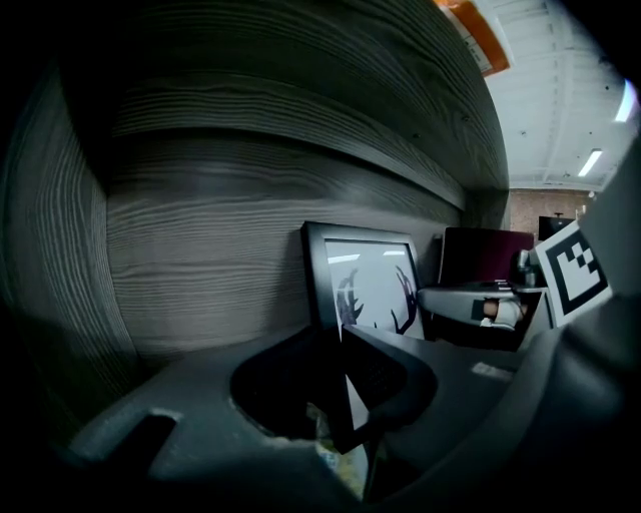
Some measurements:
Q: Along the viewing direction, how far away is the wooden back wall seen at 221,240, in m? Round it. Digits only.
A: 0.10
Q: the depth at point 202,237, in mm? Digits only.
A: 95
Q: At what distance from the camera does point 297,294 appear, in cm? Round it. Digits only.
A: 14
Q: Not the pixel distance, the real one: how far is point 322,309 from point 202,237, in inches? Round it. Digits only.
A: 4
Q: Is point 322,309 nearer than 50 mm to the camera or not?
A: No
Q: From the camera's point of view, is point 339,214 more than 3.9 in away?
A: Yes
